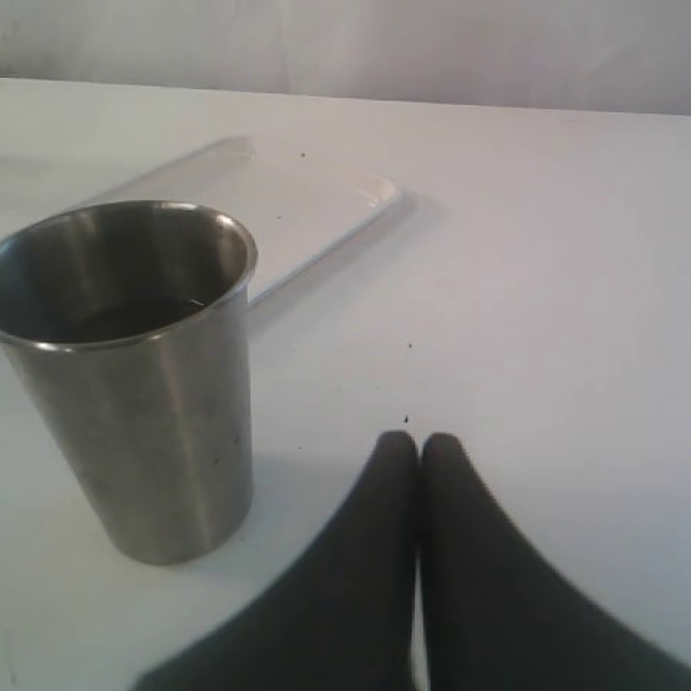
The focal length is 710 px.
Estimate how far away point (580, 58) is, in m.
0.706
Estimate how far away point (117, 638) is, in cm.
26.3
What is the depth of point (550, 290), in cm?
45.4
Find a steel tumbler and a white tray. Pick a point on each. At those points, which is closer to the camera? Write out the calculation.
Steel tumbler: at (124, 389), depth ≈ 22.0 cm
White tray: at (261, 216), depth ≈ 53.3 cm
Compare the depths: 22.0 < 53.3
Closer: steel tumbler
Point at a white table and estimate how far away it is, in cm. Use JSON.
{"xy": [642, 288], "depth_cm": 45.5}
